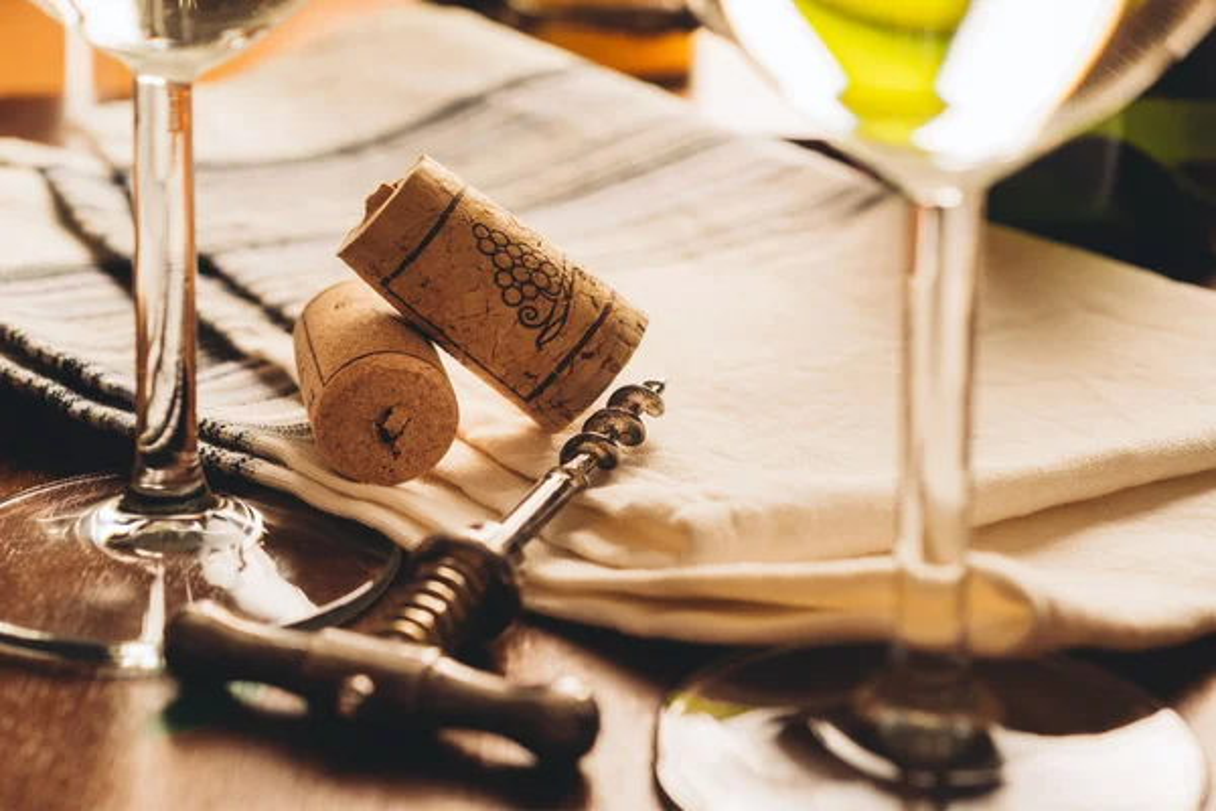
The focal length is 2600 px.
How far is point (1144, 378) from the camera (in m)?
0.481
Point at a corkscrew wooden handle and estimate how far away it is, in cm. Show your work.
Position in the image: (380, 680)
Endpoints: (169, 635), (598, 728)
Span in pixels = sqrt((598 - 169)^2 + (728 - 635)^2) = 439 px
Actual span: about 5.6 cm
Distance = focal length * actual span / span in pixels = 2600 * 5.6 / 439 = 33.2 cm
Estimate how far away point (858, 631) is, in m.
0.368
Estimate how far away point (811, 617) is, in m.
0.369
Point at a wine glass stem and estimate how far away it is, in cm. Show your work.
Position in the image: (935, 434)
Endpoints: (927, 674), (951, 191)
Span in pixels = sqrt((951 - 927)^2 + (674 - 191)^2) = 484 px
Actual span: about 6.1 cm
Distance = focal length * actual span / span in pixels = 2600 * 6.1 / 484 = 32.8 cm
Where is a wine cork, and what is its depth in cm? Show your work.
Position in the image: (493, 295)
Endpoints: (367, 201), (611, 384)
Span in pixels = sqrt((611 - 367)^2 + (384 - 201)^2) = 305 px
Actual span: about 5.0 cm
Distance = focal length * actual span / span in pixels = 2600 * 5.0 / 305 = 42.6 cm
